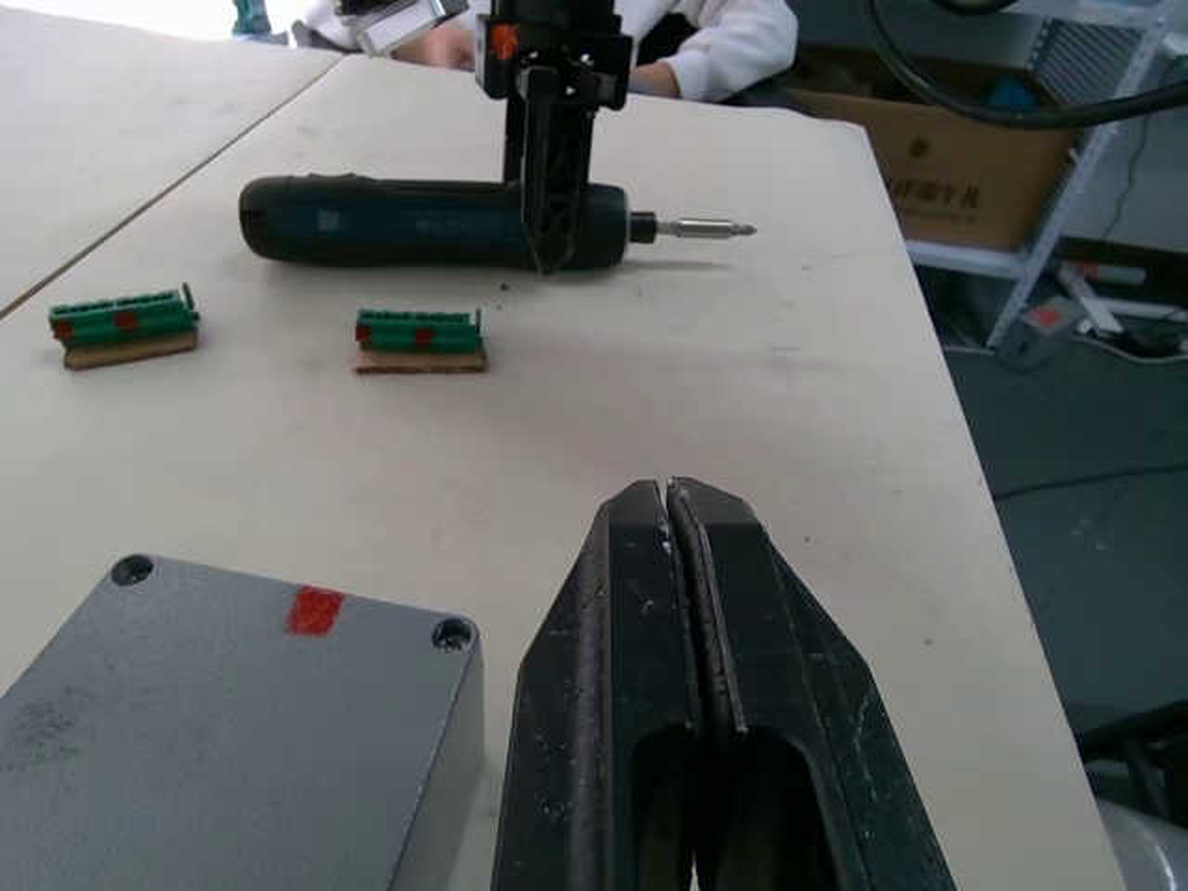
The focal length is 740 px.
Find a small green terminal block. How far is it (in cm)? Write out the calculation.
Pixel: (125, 320)
Edge pixels: (120, 297), (128, 343)
Apparent size = √((128 - 120)² + (343 - 297)²) = 47 px
Actual size ≈ 1.8 cm
Distance from the camera = focal length · actual size / apparent size = 740 · 1.8 / 47 = 28.3 cm
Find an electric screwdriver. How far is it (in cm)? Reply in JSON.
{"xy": [323, 221], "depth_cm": 32.4}
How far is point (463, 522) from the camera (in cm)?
23.3
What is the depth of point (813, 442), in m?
0.276
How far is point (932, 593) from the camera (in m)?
0.228
